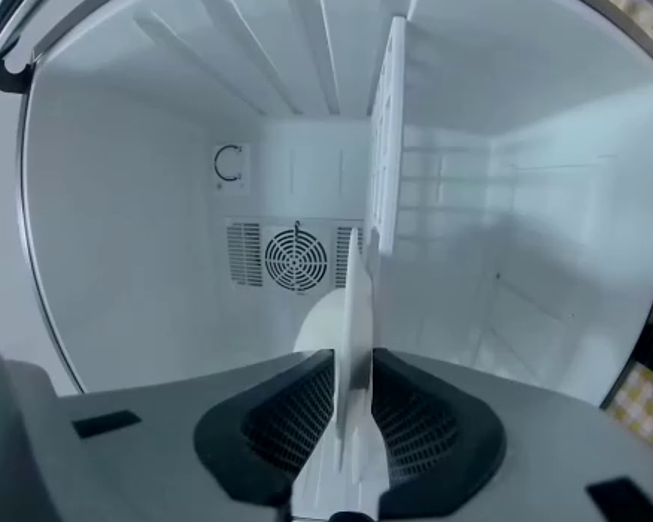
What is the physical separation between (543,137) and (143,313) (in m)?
0.443

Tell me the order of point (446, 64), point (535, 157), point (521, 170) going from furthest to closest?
point (521, 170)
point (535, 157)
point (446, 64)

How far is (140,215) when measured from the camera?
0.193m

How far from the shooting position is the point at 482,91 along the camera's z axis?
12.5 centimetres

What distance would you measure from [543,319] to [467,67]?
22.6cm

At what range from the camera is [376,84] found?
0.466ft

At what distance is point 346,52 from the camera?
10.5 centimetres

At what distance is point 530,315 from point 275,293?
0.307 m

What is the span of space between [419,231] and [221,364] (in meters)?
0.355

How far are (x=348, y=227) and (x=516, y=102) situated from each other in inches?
8.56

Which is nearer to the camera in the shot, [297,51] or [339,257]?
[297,51]

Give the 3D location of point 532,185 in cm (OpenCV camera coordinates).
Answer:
(20.9, -7.3, 16.8)

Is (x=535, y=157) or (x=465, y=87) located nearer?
(x=465, y=87)

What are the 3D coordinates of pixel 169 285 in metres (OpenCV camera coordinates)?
(-0.186, 0.032, 0.243)

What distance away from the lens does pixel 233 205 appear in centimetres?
28.1

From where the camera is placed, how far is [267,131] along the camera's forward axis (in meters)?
0.246

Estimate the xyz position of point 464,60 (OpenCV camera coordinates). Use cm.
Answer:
(8.3, -12.3, 9.2)

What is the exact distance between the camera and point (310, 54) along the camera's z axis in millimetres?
109

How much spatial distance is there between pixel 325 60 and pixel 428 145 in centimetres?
16.8

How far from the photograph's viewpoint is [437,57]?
3.78 inches

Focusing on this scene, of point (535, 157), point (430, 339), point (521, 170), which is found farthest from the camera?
point (430, 339)

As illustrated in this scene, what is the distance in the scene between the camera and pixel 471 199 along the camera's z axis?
0.241m

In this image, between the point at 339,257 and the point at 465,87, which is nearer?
the point at 465,87
